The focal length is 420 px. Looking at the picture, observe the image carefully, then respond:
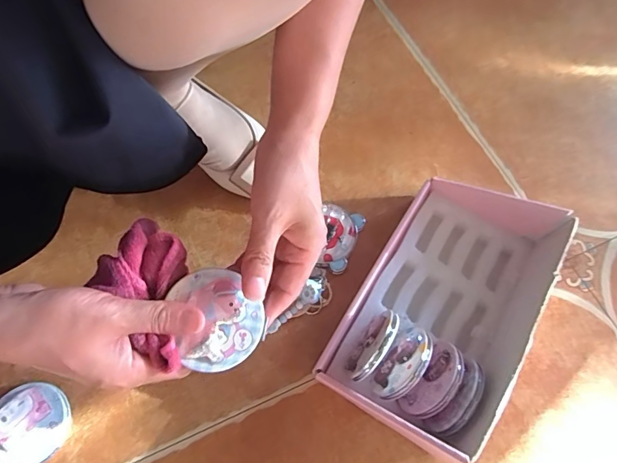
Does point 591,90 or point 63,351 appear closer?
point 63,351

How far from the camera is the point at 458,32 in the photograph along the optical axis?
24.16 inches

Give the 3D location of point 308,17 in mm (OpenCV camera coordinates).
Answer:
(0, -147, 291)

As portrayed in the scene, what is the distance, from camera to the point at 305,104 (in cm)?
29.5

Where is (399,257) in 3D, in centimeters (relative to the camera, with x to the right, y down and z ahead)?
(9.5, 2.7, 43.8)

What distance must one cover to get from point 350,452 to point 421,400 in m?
0.09

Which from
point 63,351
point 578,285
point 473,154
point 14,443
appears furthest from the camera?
point 473,154

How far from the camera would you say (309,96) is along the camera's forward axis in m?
0.29

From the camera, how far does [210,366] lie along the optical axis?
286 millimetres

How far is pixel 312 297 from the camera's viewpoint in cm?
42.1

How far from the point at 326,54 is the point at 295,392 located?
29.8cm

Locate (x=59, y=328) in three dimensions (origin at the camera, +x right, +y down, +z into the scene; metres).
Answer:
(-0.143, 0.056, 0.243)

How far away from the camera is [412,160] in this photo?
0.51 metres

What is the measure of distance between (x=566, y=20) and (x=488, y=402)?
0.59m

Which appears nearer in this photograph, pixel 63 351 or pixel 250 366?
pixel 63 351

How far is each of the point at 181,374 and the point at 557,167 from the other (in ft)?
1.58

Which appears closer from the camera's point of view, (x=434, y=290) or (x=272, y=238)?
(x=272, y=238)

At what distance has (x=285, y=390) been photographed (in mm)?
403

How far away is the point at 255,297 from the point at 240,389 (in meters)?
0.16

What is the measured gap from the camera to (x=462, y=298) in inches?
16.59

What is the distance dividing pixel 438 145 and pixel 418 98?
7.6 cm

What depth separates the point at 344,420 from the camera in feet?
1.29

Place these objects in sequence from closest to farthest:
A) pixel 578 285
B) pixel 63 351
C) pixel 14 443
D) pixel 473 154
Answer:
pixel 63 351
pixel 14 443
pixel 578 285
pixel 473 154
